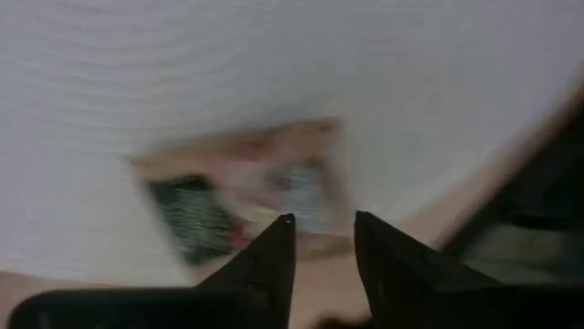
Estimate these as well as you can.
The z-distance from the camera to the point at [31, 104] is 11 cm.
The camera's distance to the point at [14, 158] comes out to 12 cm.
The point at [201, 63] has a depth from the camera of 10 cm.
